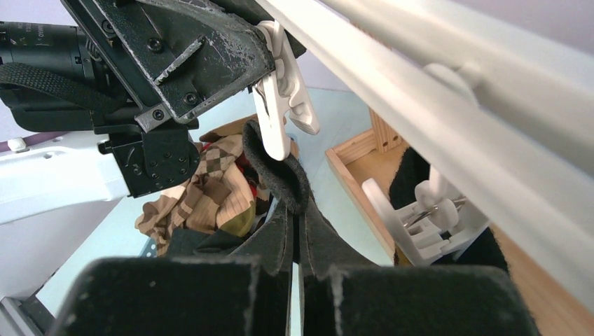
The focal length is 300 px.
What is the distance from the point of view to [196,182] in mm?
453

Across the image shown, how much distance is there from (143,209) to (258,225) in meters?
0.205

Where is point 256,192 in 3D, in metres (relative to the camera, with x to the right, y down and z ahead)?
(-0.067, 0.038, 0.475)

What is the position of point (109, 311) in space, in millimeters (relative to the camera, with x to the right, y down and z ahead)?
(-19, 14, 30)

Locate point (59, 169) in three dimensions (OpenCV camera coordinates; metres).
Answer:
(-0.182, 0.001, 0.226)

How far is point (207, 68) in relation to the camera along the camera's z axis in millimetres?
136

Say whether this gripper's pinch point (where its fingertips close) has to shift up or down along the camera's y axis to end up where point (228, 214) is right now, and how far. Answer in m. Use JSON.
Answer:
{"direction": "down", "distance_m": 0.050}

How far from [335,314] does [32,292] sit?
920mm

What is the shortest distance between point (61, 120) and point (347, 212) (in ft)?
1.383

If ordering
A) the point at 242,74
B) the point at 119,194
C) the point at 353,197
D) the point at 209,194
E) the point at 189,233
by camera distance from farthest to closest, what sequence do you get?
the point at 353,197 → the point at 209,194 → the point at 189,233 → the point at 119,194 → the point at 242,74

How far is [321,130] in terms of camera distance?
0.674 meters

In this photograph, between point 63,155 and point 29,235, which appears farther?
point 29,235

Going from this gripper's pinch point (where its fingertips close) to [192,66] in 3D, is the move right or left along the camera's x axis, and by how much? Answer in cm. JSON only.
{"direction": "left", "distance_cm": 4.9}

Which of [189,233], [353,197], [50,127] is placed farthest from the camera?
[353,197]

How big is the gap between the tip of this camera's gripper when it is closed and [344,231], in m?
0.379

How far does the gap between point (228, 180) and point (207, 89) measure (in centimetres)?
33.7

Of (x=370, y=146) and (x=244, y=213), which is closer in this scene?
(x=244, y=213)

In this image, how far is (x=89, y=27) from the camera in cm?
14.8

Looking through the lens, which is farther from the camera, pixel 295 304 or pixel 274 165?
pixel 274 165

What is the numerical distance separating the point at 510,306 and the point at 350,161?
558 millimetres

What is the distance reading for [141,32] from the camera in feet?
0.467

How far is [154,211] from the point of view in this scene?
500mm

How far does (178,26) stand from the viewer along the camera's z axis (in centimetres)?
13.4

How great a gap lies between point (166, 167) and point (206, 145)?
28.1cm

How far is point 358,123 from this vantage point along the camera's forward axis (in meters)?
0.655

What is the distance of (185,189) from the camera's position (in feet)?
1.631

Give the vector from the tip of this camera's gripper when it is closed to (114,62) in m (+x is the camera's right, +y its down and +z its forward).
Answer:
(-0.095, -0.072, 0.007)
